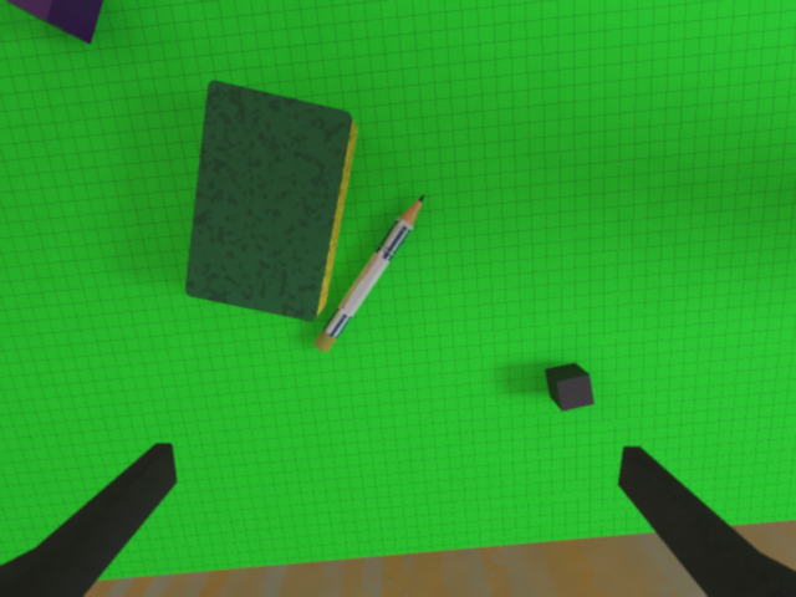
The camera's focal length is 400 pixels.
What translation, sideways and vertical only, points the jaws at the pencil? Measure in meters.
The offset is 0.018 m to the left and 0.018 m up.
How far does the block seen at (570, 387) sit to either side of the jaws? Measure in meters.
Just about 0.104 m to the right.
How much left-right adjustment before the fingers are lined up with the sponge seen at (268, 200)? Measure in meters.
Roughly 0.067 m to the left.
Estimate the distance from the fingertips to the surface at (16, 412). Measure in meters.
Distance is 0.308 m.
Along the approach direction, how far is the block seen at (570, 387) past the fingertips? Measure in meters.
0.143 m in the pointing direction.
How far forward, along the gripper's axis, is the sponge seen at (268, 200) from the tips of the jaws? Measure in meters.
It's 0.129 m.
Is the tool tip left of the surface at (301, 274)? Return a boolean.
False
